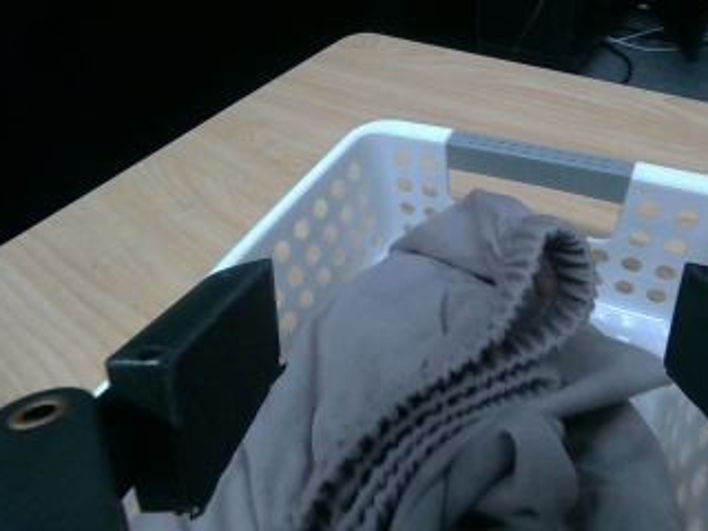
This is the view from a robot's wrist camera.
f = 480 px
Operator: A vertical line starts at the photo's centre and slides sideways. To reach a side edge without ever crossing the grey handle, which way should it slide, right or left?
Robot: left
Operator: Pushing it away from the image centre, which direction does the grey handle go: right or left?
Robot: right
